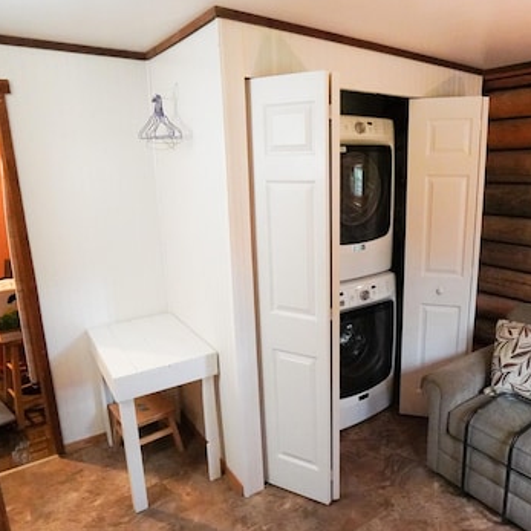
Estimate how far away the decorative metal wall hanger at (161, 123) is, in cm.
246.1
